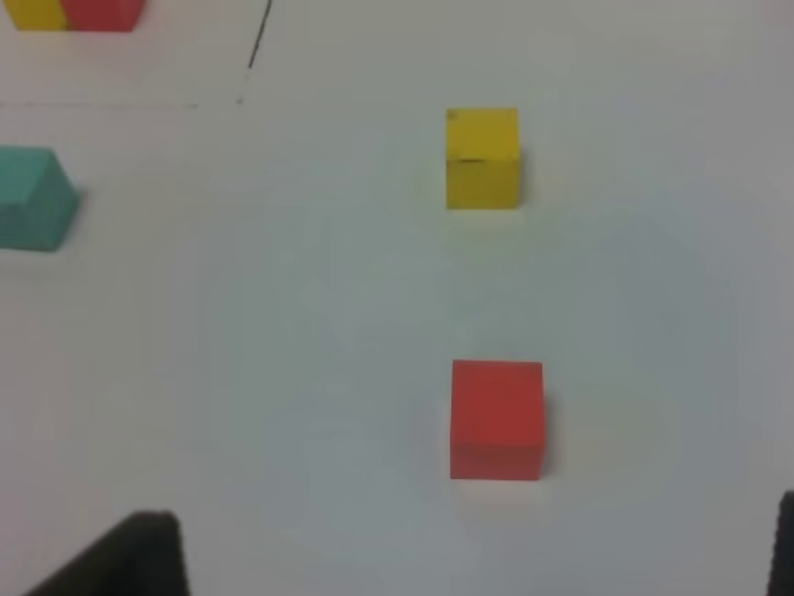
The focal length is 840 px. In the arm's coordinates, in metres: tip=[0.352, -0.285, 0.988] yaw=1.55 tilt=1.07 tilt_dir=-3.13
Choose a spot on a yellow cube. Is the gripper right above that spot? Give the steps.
Yellow cube: at (482, 157)
Going straight down, the gripper lands: below the image
Error right in the image ≈ 0.018 m
Error up in the image ≈ 0.300 m
Image right, in the arm's axes = (cos(yaw), sin(yaw)) = (cos(1.55), sin(1.55)) = (0.021, 1.000)
Image up, in the arm's axes = (-sin(yaw), cos(yaw)) = (-1.000, 0.021)
Move = error right × image right + error up × image up = 0.018 × (0.021, 1.000) + 0.300 × (-1.000, 0.021) = (-0.300, 0.024) m
New position = tip + move = (0.352, -0.285) + (-0.300, 0.024) = (0.052, -0.261) m
Length of the move = √((-0.300)² + 0.024²) = 0.301 m
Lined up (within 0.02 m)? 0.301 ≥ 0.02, so no
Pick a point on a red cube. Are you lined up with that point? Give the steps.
Red cube: at (496, 420)
Going straight down, the gripper lands: below the image
Error right in the image ≈ 0.016 m
Error up in the image ≈ 0.141 m
Image right, in the arm's axes = (cos(yaw), sin(yaw)) = (cos(1.55), sin(1.55)) = (0.021, 1.000)
Image up, in the arm's axes = (-sin(yaw), cos(yaw)) = (-1.000, 0.021)
Move = error right × image right + error up × image up = 0.016 × (0.021, 1.000) + 0.141 × (-1.000, 0.021) = (-0.141, 0.019) m
New position = tip + move = (0.352, -0.285) + (-0.141, 0.019) = (0.211, -0.266) m
Length of the move = √((-0.141)² + 0.019²) = 0.142 m
Lined up (within 0.02 m)? 0.142 ≥ 0.02, so no
